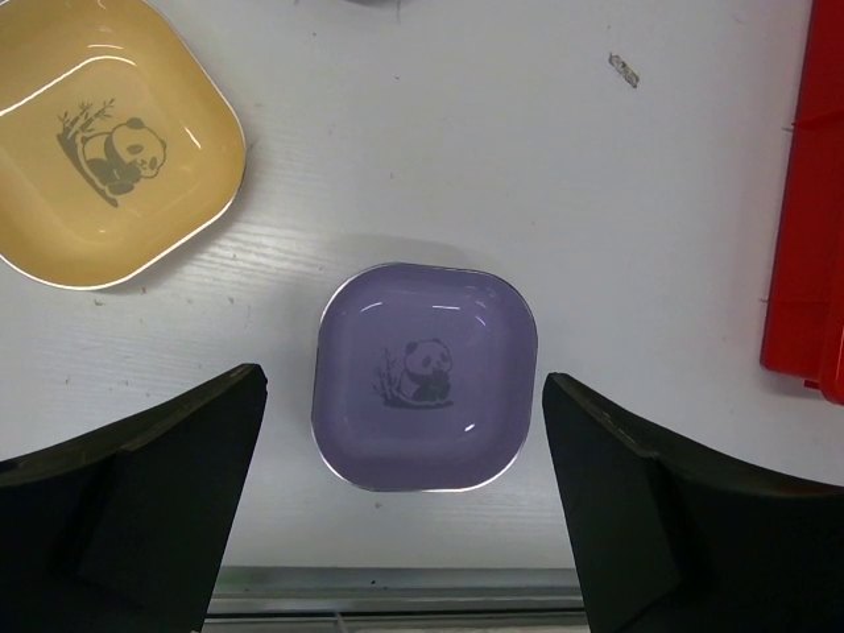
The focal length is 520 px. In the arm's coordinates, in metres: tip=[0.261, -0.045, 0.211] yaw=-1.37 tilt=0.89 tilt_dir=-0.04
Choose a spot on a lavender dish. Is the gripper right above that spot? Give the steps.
Lavender dish: at (423, 376)
Going straight down, the gripper lands at: (332, 339)
Error right in the picture ~ 0.063 m
Error up in the picture ~ -0.027 m
Picture right, in the arm's axes = (cos(yaw), sin(yaw)) = (cos(-1.37), sin(-1.37)) = (0.199, -0.980)
Picture up, in the arm's axes = (-sin(yaw), cos(yaw)) = (0.980, 0.199)
Move = error right * picture right + error up * picture up = 0.063 * (0.199, -0.980) + (-0.027) * (0.980, 0.199) = (-0.014, -0.067) m
New position = tip + move = (0.261, -0.045) + (-0.014, -0.067) = (0.247, -0.112) m
Length of the move = sqrt((-0.014)**2 + (-0.067)**2) = 0.068 m
Lined up (within 0.02 m)? 0.068 >= 0.02, so no
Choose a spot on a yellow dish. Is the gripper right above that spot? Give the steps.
Yellow dish: at (104, 144)
Going straight down, the gripper lands at: (332, 339)
Error right in the picture ~ -0.132 m
Error up in the picture ~ 0.116 m
Picture right, in the arm's axes = (cos(yaw), sin(yaw)) = (cos(-1.37), sin(-1.37)) = (0.199, -0.980)
Picture up, in the arm's axes = (-sin(yaw), cos(yaw)) = (0.980, 0.199)
Move = error right * picture right + error up * picture up = -0.132 * (0.199, -0.980) + 0.116 * (0.980, 0.199) = (0.087, 0.152) m
New position = tip + move = (0.261, -0.045) + (0.087, 0.152) = (0.348, 0.107) m
Length of the move = sqrt(0.087**2 + 0.152**2) = 0.175 m
Lined up (within 0.02 m)? 0.175 >= 0.02, so no
